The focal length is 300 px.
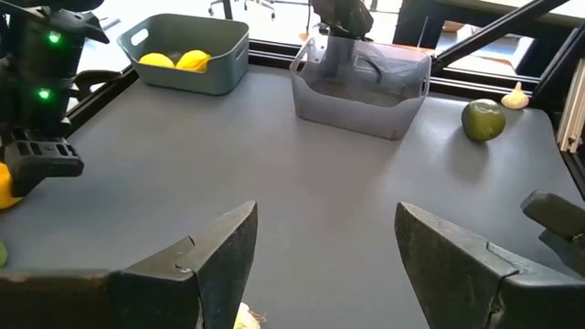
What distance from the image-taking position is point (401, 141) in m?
0.441

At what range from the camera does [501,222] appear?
348 millimetres

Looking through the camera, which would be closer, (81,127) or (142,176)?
(142,176)

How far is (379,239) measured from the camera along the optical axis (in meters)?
0.330

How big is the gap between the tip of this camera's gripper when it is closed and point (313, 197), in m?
0.259

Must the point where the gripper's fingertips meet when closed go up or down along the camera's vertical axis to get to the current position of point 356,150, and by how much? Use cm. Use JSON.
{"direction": "up", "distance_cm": 4.4}

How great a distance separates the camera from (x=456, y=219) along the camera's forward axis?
1.147 ft

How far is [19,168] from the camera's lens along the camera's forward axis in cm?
27.3

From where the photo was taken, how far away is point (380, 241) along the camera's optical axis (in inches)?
12.95

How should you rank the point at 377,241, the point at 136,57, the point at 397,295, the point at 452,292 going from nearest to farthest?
1. the point at 452,292
2. the point at 397,295
3. the point at 377,241
4. the point at 136,57

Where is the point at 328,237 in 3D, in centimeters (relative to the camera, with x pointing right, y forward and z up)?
(3.7, 33.1, -7.8)

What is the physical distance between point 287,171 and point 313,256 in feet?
0.408

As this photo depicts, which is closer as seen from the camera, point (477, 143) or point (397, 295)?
point (397, 295)

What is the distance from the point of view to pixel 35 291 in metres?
0.035

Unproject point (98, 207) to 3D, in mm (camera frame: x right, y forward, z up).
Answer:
(-236, 352, -48)

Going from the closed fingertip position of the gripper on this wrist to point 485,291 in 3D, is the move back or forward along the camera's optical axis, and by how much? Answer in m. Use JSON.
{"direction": "back", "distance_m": 0.048}

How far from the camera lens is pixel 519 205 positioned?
0.366m

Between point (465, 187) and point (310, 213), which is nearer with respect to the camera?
point (310, 213)

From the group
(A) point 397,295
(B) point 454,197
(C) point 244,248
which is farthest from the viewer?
(B) point 454,197

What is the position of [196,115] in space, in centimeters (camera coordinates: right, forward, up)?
(-16.0, 47.6, 8.4)

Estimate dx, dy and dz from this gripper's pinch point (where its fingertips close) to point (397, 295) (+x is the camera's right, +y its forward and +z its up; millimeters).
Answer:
(90, 179, -107)

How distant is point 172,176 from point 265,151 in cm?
12.9

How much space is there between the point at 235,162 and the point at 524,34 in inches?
29.16

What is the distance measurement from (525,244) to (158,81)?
0.582 m

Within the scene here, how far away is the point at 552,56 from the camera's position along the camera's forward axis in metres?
0.676

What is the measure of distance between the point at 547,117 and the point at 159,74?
657 mm

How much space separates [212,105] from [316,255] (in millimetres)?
311
